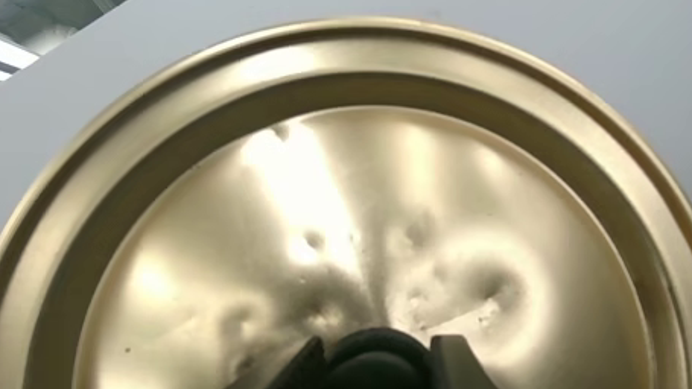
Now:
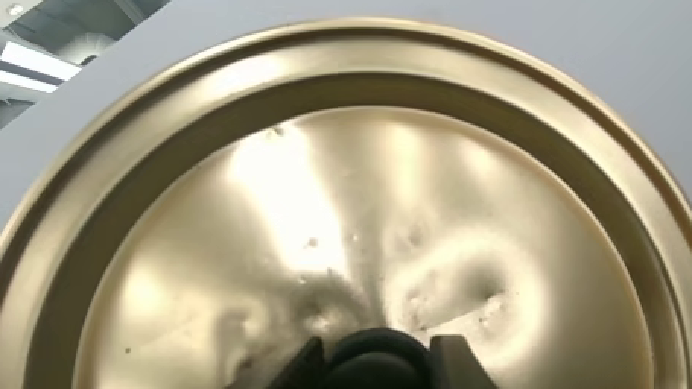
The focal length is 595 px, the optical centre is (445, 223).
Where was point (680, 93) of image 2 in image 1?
[669, 110]
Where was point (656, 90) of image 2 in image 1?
[644, 106]
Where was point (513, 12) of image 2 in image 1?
[503, 21]
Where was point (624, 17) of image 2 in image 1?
[615, 31]
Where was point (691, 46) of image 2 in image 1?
[681, 63]
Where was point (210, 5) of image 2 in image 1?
out of view
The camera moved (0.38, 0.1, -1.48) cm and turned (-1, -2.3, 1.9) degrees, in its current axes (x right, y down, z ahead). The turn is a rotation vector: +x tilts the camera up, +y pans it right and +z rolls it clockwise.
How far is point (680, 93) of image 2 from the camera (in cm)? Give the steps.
Match in image 1: (669, 110)
Lens distortion: small
Without the rotation = (669, 110) rotated by (1, 2.3, -1.9) degrees = (693, 89)
Disparity in x = 693 − 680 = 13 px
Pixels from centre = 693 − 445 = 248 px
Depth = (focal length × move right − pixels from centre × move ahead) ÷ disparity = (595 × 0.38 − 248 × (-1.48)) ÷ 13 = (226.1 − (-367.04)) ÷ 13 = 593.14 ÷ 13 = 45.6 cm
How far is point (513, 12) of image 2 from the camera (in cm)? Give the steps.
Match in image 1: (503, 21)
Lens distortion: small
Without the rotation = (503, 21) rotated by (1, 2.3, -1.9) degrees = (521, 6)
Disparity in x = 521 − 513 = 8 px, too small to triangulate
Depth ≈ 42.1 cm
